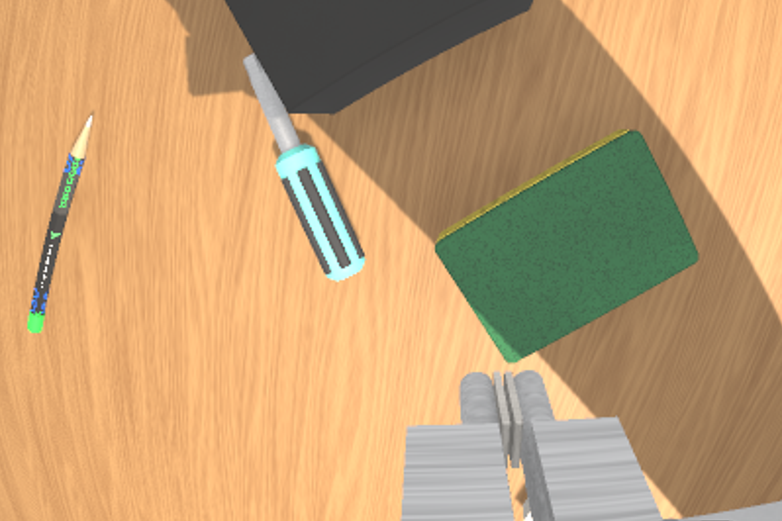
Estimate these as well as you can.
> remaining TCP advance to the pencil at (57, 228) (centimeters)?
13.4 centimeters
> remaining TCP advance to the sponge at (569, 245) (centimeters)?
9.5 centimeters
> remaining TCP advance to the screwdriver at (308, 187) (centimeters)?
11.1 centimeters
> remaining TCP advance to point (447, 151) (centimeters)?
12.7 centimeters
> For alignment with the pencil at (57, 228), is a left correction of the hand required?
Yes
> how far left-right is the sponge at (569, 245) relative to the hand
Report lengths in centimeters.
Right 3.8 centimeters
